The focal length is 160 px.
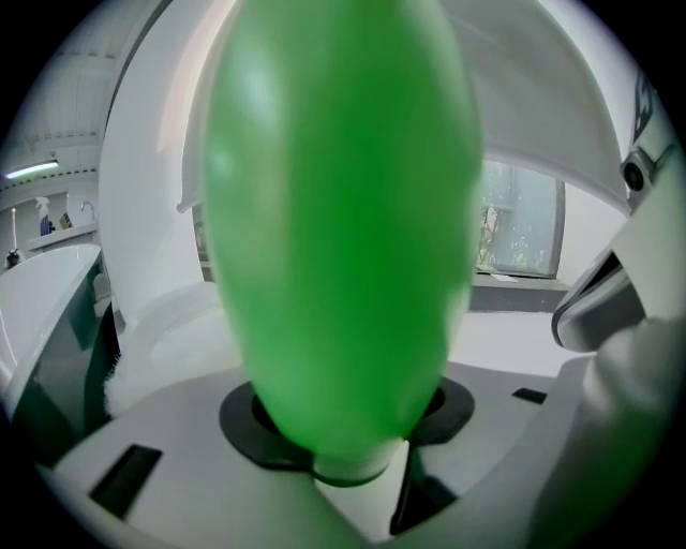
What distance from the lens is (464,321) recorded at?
0.660 ft

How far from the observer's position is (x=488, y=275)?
0.249 m

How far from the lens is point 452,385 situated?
5.7 centimetres

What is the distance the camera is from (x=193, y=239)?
281 millimetres

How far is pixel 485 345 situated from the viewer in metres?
0.152

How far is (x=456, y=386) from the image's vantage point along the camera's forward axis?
0.056 m

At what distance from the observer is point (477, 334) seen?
0.173 metres

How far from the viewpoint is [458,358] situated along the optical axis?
14.5cm
